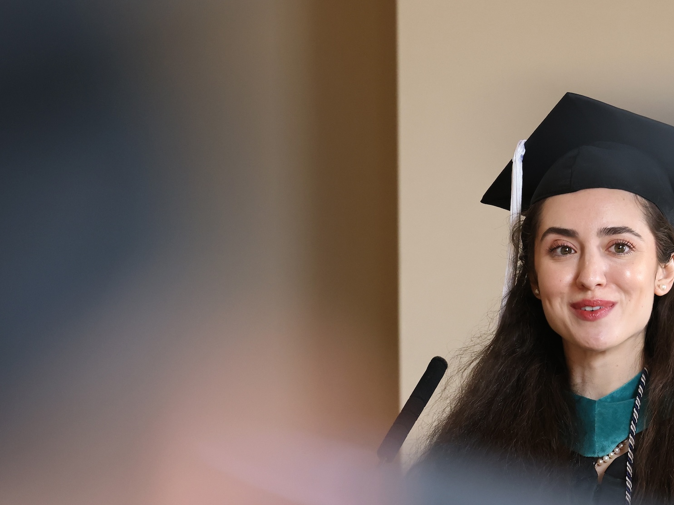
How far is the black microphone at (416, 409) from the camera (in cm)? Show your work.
Edges: (442, 357), (382, 461)
Actual size parallel to the image plane ≈ 12.0 cm
Apparent size = √((442 − 382)² + (461 − 357)²) = 120 px
Focal length ≈ 6190 px
Depth = focal length × actual size ÷ apparent size = 6190 × 12.0 ÷ 120 = 619.0 cm
